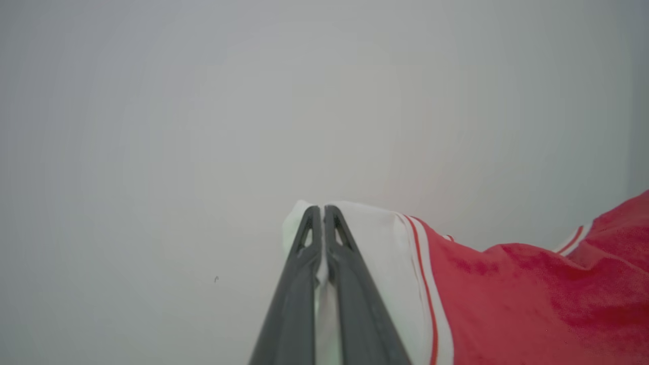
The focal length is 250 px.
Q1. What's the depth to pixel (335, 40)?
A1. Close to 12.8 inches.

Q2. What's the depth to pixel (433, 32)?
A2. Close to 13.0 inches.

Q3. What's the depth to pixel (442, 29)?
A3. Close to 13.0 inches.

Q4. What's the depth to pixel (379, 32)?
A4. Close to 12.9 inches.

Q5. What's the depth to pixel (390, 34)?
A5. Close to 12.9 inches.

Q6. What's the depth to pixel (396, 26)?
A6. Close to 12.9 inches.

